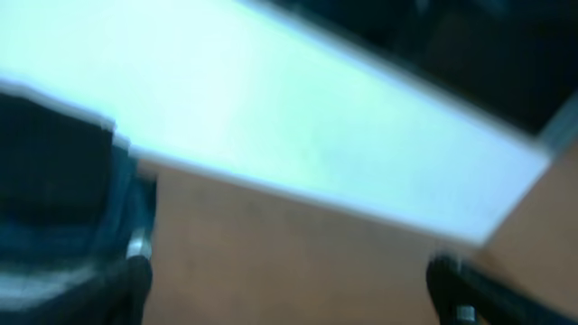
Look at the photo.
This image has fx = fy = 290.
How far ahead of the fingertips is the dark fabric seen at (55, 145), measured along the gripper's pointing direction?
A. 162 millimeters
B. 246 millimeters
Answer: B
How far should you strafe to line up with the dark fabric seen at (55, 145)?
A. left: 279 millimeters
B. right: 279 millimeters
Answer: A
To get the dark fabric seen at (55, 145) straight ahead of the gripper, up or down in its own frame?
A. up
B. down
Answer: B
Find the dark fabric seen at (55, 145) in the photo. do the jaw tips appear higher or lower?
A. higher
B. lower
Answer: B
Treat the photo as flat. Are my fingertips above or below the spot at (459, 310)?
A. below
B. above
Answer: B
